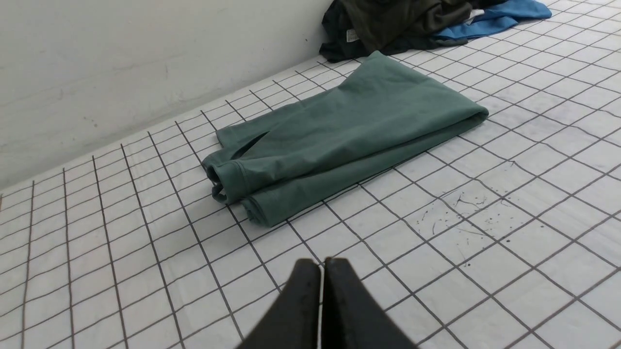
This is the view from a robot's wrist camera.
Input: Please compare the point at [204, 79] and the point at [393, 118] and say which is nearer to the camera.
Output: the point at [393, 118]
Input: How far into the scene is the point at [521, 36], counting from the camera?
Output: about 77.1 centimeters
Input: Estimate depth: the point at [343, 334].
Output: about 8.0 centimeters
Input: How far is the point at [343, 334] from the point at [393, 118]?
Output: about 49.8 centimeters
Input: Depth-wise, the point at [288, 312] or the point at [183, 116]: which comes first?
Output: the point at [288, 312]
